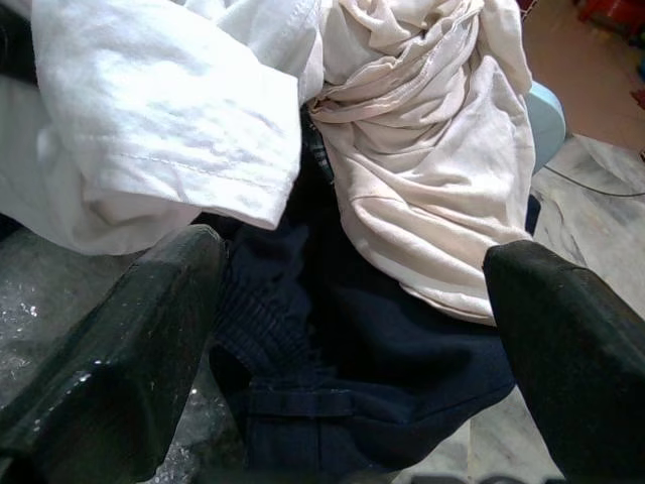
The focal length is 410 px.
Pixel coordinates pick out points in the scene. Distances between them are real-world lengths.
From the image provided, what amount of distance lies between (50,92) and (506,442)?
3.128ft

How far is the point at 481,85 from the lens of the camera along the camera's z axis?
0.763ft

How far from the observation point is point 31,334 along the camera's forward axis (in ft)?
0.590

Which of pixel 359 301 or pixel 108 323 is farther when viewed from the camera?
pixel 359 301

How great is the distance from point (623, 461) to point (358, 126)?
185 mm

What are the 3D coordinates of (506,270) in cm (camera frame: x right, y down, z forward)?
(4.1, 0.6, 9.0)

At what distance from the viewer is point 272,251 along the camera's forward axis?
229 mm

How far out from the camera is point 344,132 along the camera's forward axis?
0.727ft

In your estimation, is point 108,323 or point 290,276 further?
point 290,276

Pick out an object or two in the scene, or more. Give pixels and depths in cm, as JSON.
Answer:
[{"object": "cream garment", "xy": [423, 182], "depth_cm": 21.7}]

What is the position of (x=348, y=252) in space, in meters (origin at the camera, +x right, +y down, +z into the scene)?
(0.015, 0.006, 0.231)

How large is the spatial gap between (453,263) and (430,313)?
27mm

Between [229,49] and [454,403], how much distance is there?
0.161m

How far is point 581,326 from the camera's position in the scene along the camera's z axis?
0.216 feet

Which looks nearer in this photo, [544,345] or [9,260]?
[544,345]

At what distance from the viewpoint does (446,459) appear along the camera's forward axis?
78.2 centimetres

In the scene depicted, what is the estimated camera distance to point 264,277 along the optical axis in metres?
0.222

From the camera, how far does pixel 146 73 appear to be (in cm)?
12.6
